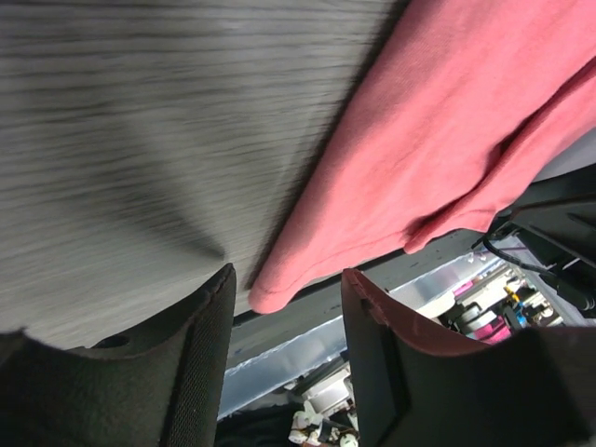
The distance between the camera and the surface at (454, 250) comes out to 42.2 centimeters.
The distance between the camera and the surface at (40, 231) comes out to 8.6 centimeters.
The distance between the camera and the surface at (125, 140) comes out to 7.8 centimeters.
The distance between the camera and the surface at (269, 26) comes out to 7.3 centimeters.
